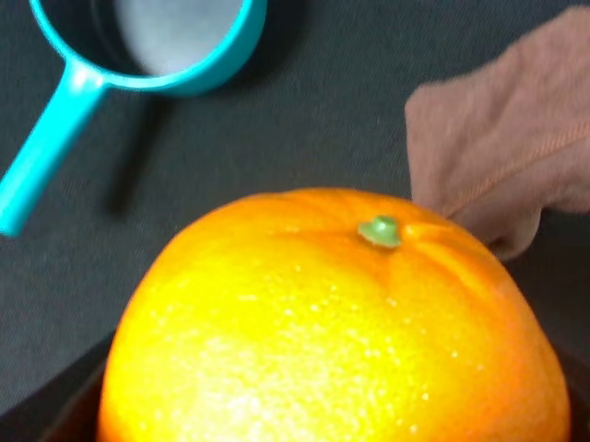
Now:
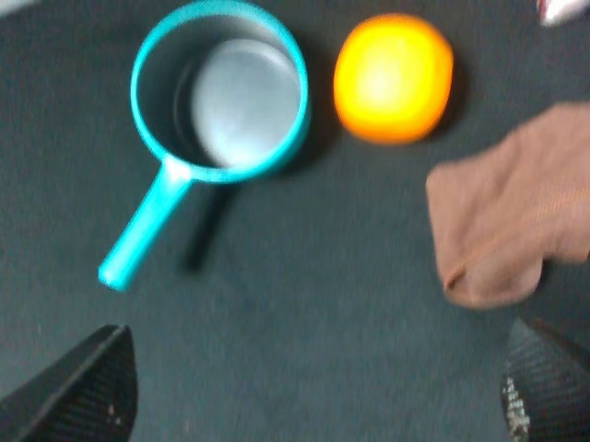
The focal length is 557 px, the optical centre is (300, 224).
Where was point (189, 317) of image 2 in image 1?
[113, 268]
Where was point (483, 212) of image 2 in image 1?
[474, 145]
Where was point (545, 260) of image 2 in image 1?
[544, 209]
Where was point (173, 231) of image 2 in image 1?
[89, 163]
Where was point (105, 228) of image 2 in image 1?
[4, 158]
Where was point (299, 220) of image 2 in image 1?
[246, 152]
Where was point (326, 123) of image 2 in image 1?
[281, 27]
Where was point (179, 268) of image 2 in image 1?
[98, 209]
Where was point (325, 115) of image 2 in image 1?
[280, 16]
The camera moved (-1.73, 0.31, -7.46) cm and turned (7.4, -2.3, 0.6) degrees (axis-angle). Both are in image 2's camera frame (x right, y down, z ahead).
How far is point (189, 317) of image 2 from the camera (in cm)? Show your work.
In image 1: (113, 268)
Lens distortion: small
Without the rotation = (113, 268) rotated by (-7.4, 2.3, -0.6) degrees = (135, 342)
Disparity in x = 135 - 189 = -54 px
Pixels from centre = 135 - 300 = -165 px
Depth = (focal length * move right - pixels from centre * move ahead) / disparity = (557 * (-1.73) - (-165) * (-7.46)) / (-54) = (-963.61 - 1230.9) / (-54) = -2194.51 / (-54) = 40.6 cm
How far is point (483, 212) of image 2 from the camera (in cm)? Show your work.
In image 1: (474, 145)
Lens distortion: small
Without the rotation = (474, 145) rotated by (-7.4, 2.3, -0.6) degrees = (497, 215)
Disparity in x = 497 - 483 = 14 px
Pixels from centre = 497 - 300 = 197 px
Depth = (focal length * move right - pixels from centre * move ahead) / disparity = (557 * (-1.73) - 197 * (-7.46)) / 14 = (-963.61 - (-1469.62)) / 14 = 506.01 / 14 = 36.1 cm
